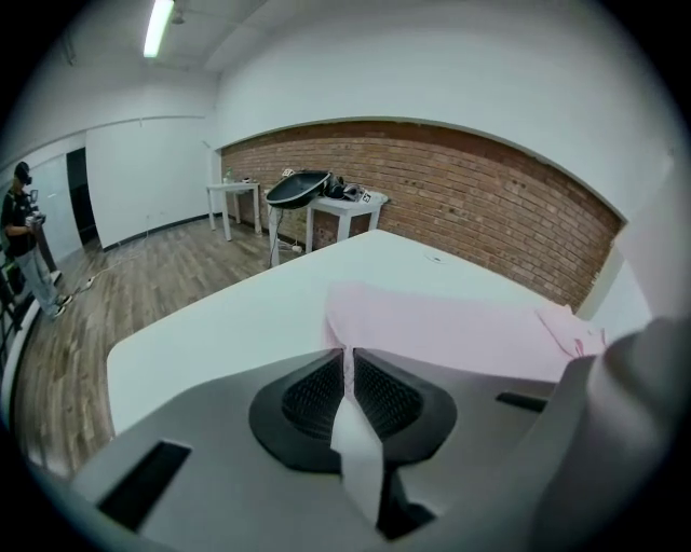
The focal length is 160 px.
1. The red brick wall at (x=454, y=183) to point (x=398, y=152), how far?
around 0.482 metres
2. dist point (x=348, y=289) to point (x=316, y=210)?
around 1.652 metres
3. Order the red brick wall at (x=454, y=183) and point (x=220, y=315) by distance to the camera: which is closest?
point (x=220, y=315)
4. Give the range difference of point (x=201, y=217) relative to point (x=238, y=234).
around 0.476 metres
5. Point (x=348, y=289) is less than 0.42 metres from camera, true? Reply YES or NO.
YES
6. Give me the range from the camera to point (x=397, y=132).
around 1.006 metres
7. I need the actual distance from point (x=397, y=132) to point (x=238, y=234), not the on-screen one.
around 2.414 metres
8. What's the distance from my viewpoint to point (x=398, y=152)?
around 1.075 metres
